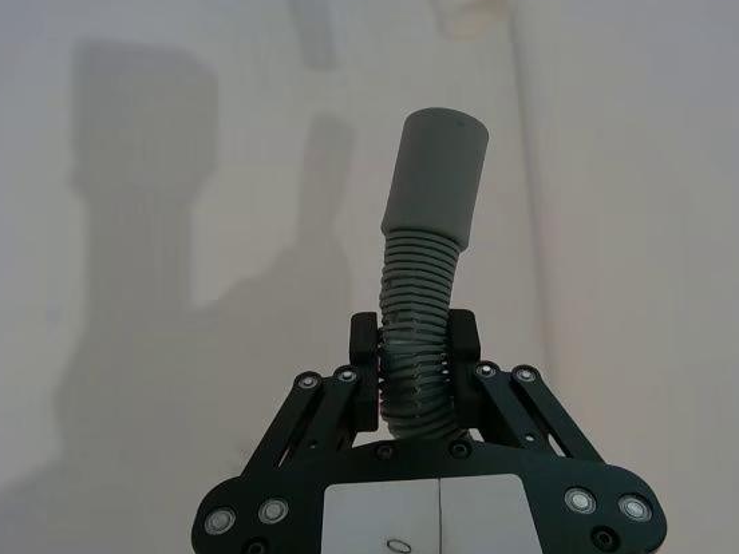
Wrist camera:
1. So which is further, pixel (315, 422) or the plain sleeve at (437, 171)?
plain sleeve at (437, 171)
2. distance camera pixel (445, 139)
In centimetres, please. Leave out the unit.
17.3
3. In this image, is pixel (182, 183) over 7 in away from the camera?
yes
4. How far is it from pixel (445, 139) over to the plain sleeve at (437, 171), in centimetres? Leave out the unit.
1.1
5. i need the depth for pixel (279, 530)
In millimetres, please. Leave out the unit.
100
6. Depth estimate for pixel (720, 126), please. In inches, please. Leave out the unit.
13.7
